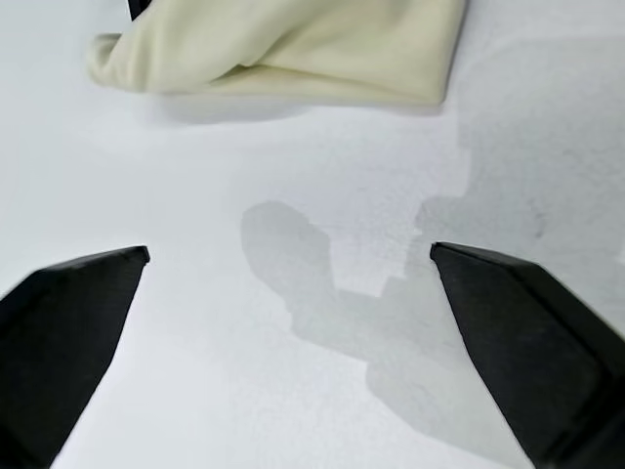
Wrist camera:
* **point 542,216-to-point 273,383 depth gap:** 4.3 cm.
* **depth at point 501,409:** 7.0 cm.
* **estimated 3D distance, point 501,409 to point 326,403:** 8.0 cm.
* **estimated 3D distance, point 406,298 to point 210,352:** 10.8 cm.
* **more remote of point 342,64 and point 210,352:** Point 210,352.
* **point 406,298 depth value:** 12.1 cm.
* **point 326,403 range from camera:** 13.3 cm.
